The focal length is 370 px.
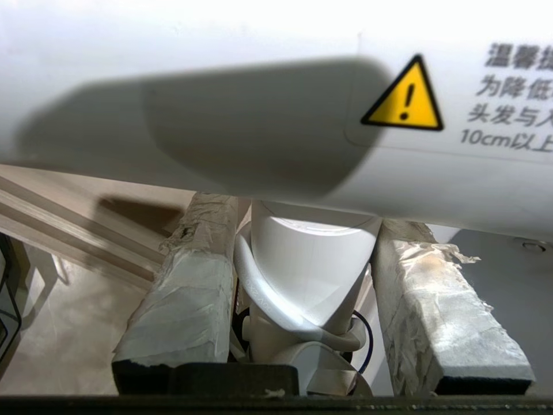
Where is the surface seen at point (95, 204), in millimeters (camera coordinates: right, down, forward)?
(-325, -5, 651)

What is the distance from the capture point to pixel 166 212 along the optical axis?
0.706 m

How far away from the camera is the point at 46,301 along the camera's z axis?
894mm

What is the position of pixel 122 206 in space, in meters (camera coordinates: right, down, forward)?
(-0.284, -0.003, 0.670)

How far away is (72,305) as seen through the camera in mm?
920

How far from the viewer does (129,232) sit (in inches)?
26.81

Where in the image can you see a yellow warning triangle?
(403, 97)

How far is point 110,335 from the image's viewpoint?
3.144ft

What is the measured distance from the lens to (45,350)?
904mm

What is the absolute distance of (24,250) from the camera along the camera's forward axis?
0.859 metres

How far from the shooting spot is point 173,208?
70.8 cm
